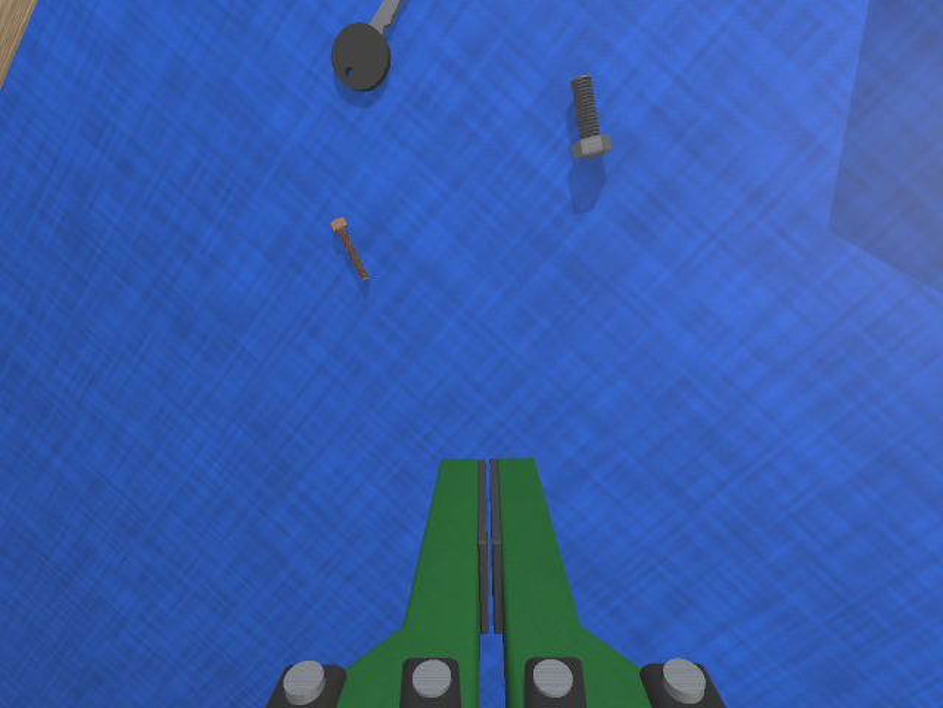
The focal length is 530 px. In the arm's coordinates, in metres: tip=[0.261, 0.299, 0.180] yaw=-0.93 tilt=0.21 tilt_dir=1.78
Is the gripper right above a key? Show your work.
Key: at (364, 50)
Where the gripper would land: (535, 367)
Gap right in the picture ≈ -0.068 m
Gap up in the picture ≈ 0.129 m
Picture right, in the arm's axes = (cos(yaw), sin(yaw)) = (cos(-0.93), sin(-0.93)) = (0.598, -0.802)
Picture up, in the arm's axes = (-sin(yaw), cos(yaw)) = (0.802, 0.598)
Move = gap right × picture right + gap up × picture up = -0.068 × (0.598, -0.802) + 0.129 × (0.802, 0.598) = (0.063, 0.132) m
New position = tip + move = (0.261, 0.299) + (0.063, 0.132) = (0.324, 0.431) m
Distance to move = √(0.063² + 0.132²) = 0.146 m
Lined up (within 0.02 m)? 0.146 ≥ 0.02, so no
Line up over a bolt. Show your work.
Bolt: at (348, 244)
Where the gripper would land: (535, 367)
Gap right in the picture ≈ -0.081 m
Gap up in the picture ≈ 0.054 m
Picture right, in the arm's axes = (cos(yaw), sin(yaw)) = (cos(-0.93), sin(-0.93)) = (0.598, -0.802)
Picture up, in the arm's axes = (-sin(yaw), cos(yaw)) = (0.802, 0.598)
Move = gap right × picture right + gap up × picture up = -0.081 × (0.598, -0.802) + 0.054 × (0.802, 0.598) = (-0.005, 0.097) m
New position = tip + move = (0.261, 0.299) + (-0.005, 0.097) = (0.256, 0.396) m
Distance to move = √((-0.005)² + 0.097²) = 0.097 m
Lined up before the move (within 0.02 m)? 0.097 ≥ 0.02, so no
